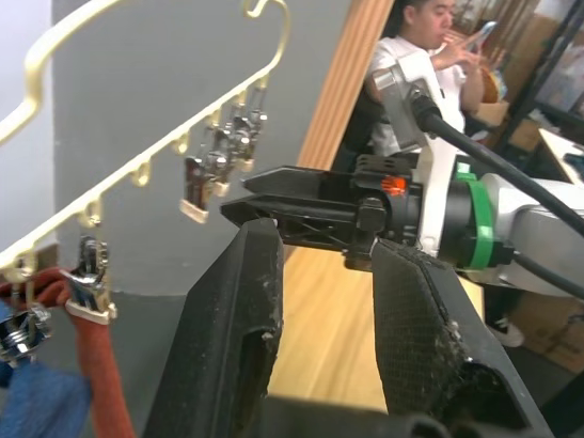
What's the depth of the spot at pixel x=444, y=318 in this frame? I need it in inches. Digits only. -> 2.7
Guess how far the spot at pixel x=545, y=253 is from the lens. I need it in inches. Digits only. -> 8.5
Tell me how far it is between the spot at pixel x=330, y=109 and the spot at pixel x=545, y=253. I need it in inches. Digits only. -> 14.8
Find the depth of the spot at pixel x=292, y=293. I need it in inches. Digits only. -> 20.9
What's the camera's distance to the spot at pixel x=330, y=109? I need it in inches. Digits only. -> 21.5
